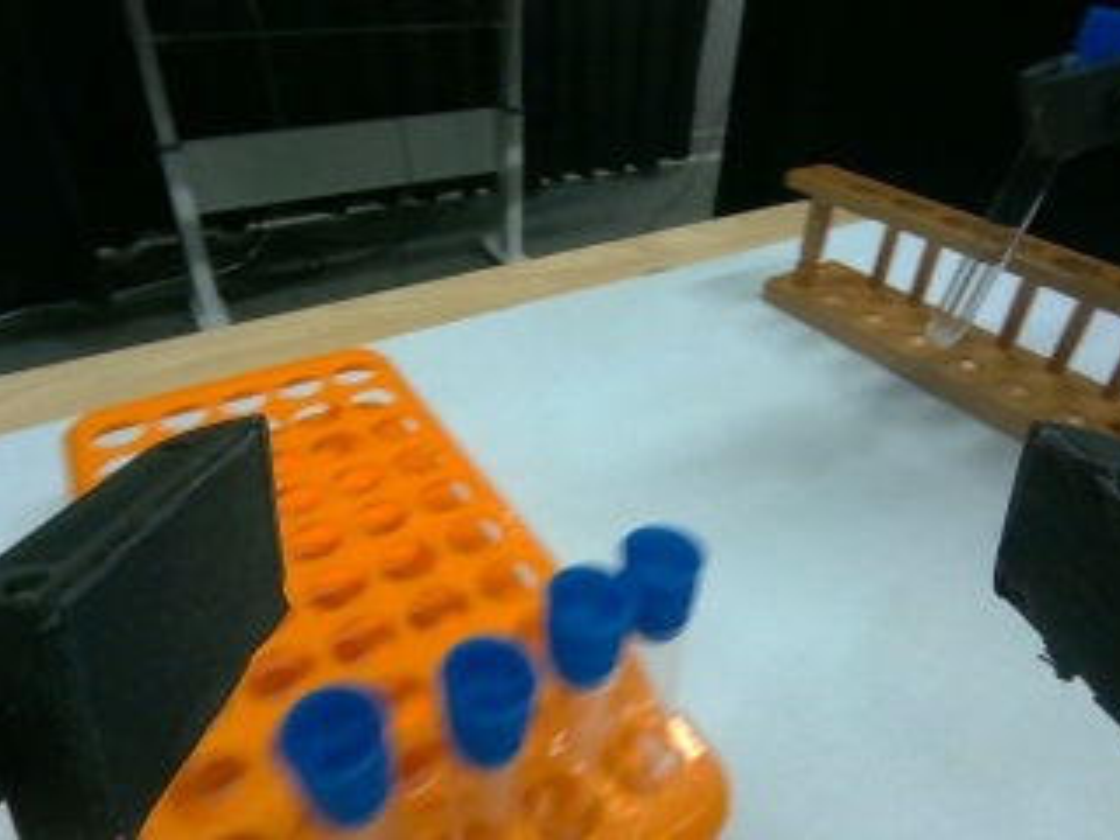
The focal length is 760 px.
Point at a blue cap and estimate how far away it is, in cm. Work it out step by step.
Pixel: (488, 666)
Endpoints: (488, 638), (488, 768)
Apparent size = 768 - 638 = 130 px
Real size: about 2.1 cm
Distance = focal length * real size / apparent size = 760 * 2.1 / 130 = 12.3 cm
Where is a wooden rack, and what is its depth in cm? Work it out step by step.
Pixel: (1016, 386)
Endpoints: (975, 413), (1037, 239)
Apparent size = sqrt((1037 - 975)^2 + (413 - 239)^2) = 185 px
Real size: about 9.1 cm
Distance = focal length * real size / apparent size = 760 * 9.1 / 185 = 37.4 cm
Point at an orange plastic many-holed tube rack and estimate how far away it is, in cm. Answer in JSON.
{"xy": [421, 568], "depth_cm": 23.5}
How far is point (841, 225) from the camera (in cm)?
61.8
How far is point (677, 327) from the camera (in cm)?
46.6
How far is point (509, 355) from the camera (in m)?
0.431
